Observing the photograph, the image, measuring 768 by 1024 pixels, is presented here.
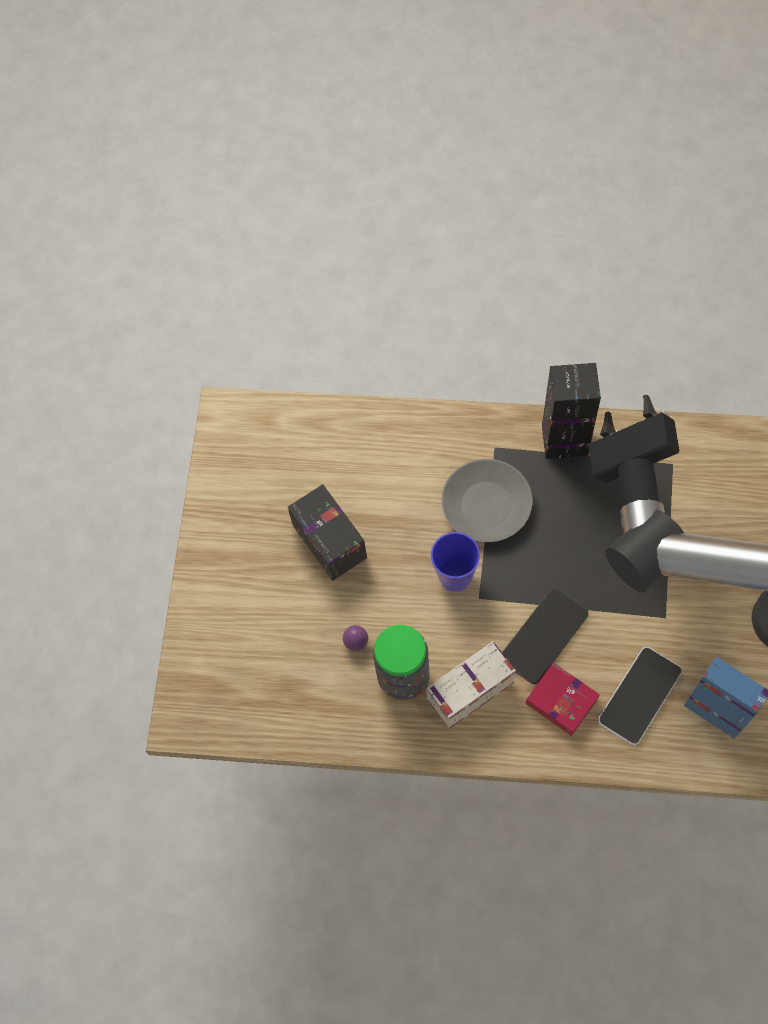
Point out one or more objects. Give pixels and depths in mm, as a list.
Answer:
- box (727,698): 1958 mm
- plate (487,500): 2260 mm

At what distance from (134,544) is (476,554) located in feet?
4.218

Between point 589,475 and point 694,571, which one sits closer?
point 694,571

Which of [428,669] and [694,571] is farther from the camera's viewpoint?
[428,669]

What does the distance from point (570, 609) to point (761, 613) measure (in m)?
0.307

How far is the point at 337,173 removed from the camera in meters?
3.568

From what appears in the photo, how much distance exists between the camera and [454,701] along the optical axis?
205.5cm

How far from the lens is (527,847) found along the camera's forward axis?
2857mm

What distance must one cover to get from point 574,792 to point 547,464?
0.943 m

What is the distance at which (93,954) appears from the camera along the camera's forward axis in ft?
9.234

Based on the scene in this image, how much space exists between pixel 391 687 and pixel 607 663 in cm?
36.2

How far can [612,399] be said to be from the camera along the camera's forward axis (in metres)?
3.264

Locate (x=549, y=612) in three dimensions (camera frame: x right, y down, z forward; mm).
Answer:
(274, 167, 2172)

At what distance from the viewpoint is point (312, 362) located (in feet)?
10.978

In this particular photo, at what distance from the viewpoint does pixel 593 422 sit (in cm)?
216.6

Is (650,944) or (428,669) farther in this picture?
(650,944)

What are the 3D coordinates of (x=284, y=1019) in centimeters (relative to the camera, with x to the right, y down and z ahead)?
(-20.9, 106.4, 274.6)

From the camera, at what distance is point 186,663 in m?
2.178
